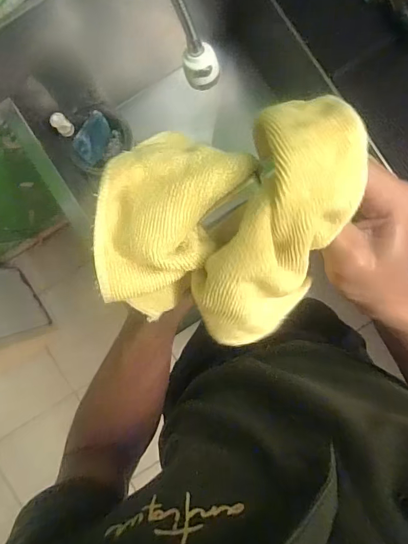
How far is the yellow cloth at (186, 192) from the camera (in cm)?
23.6
